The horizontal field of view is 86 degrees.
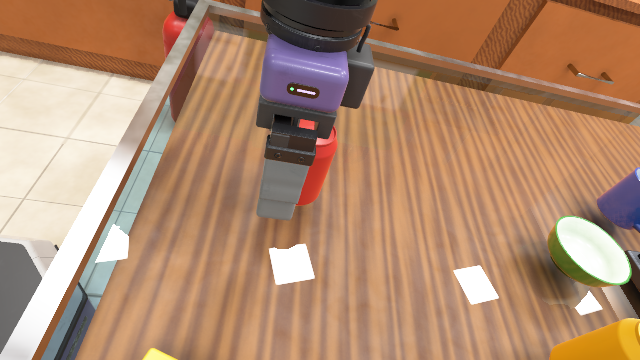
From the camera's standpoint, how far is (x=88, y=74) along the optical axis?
1704 millimetres

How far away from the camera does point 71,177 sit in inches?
51.95

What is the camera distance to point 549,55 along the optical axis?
1.648m

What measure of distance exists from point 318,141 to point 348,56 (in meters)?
0.176

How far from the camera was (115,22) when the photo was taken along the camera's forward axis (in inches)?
60.13

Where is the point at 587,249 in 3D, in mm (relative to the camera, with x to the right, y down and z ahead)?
(420, 109, 539)

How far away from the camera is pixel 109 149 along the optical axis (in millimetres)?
1445

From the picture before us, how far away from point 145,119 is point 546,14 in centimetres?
172.4

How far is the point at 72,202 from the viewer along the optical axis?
4.120 ft

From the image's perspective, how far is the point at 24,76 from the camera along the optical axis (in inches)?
62.76

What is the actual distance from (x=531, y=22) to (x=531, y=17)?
0.025 m

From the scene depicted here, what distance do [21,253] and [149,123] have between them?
0.699 meters

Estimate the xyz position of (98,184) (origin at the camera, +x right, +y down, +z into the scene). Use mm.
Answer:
(-261, 5, 405)

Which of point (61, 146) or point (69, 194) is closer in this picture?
point (69, 194)

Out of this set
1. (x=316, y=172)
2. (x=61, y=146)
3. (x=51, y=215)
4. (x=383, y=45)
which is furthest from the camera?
(x=61, y=146)

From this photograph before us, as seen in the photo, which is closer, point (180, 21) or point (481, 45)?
point (180, 21)

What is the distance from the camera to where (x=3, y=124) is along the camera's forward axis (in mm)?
1400

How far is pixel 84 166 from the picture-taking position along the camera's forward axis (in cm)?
136.4

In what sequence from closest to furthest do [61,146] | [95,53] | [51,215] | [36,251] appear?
1. [36,251]
2. [51,215]
3. [61,146]
4. [95,53]

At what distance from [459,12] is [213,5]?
1.177 m

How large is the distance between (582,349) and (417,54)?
2.220 ft

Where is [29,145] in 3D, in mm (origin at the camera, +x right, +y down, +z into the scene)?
(-1156, -137, 1366)
